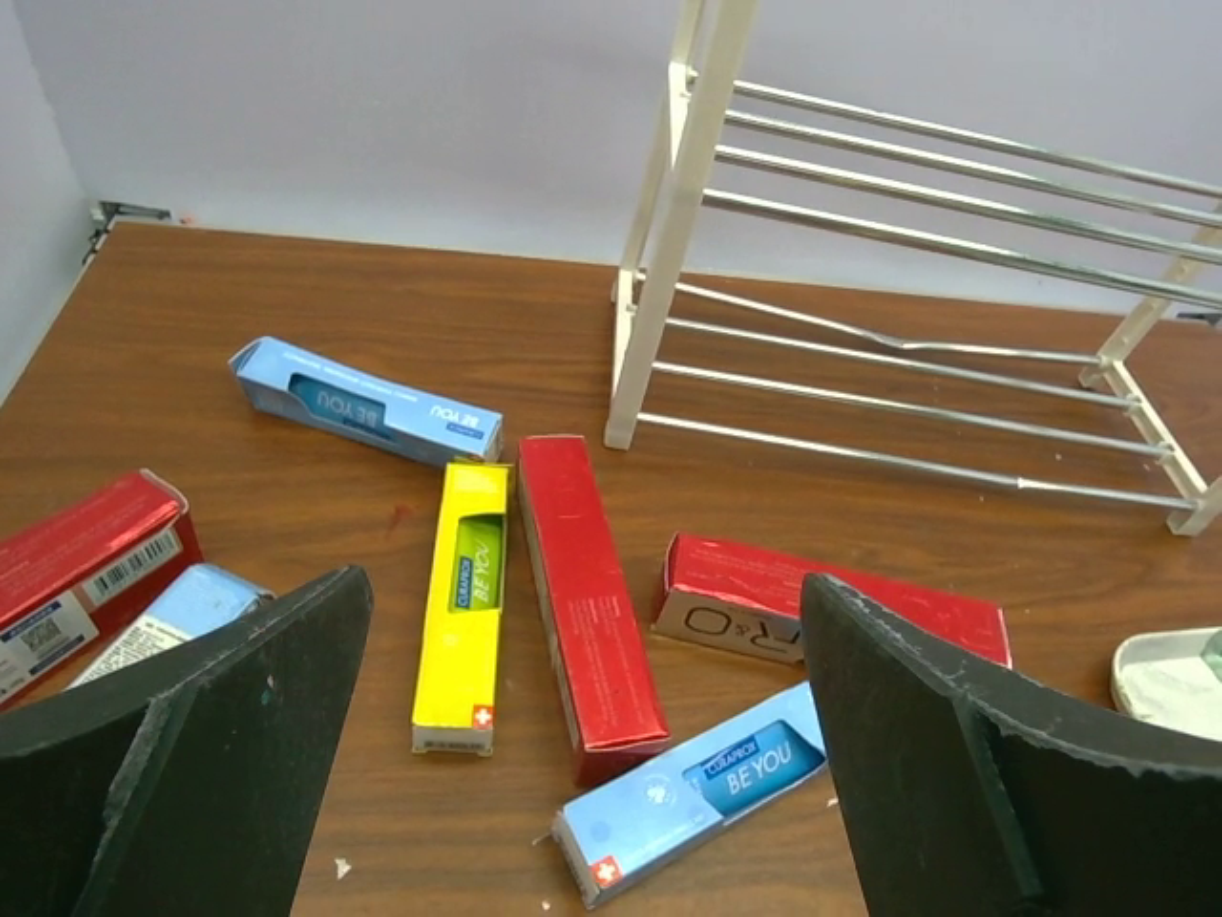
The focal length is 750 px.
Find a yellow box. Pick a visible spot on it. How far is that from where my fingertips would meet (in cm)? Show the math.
Where the fingertips would meet: pixel (581, 588), depth ≈ 14.8 cm
Yellow box: pixel (455, 682), depth ≈ 34.2 cm
Ahead = object depth − fingertip depth = 34.2 − 14.8 = 19.4 cm
Right of the fingertips ≈ -6.9 cm
Down from the fingertips ≈ 7.6 cm
Distance = √(ahead² + right² + down²) = √(19.4² + (-6.9)² + 7.6²) = 21.9 cm
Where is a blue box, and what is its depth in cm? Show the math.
Location: (673, 803)
Opposite edges: (672, 748), (717, 834)
Apparent size = √((717 − 672)² + (834 − 748)²) = 97 px
Actual size ≈ 4.2 cm
Distance from the camera = focal length × actual size / apparent size = 750 × 4.2 / 97 = 32.5 cm
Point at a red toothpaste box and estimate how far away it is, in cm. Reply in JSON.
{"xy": [732, 593], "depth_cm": 39.1}
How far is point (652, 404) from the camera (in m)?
0.554
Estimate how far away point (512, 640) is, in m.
0.401
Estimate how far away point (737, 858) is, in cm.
34.6
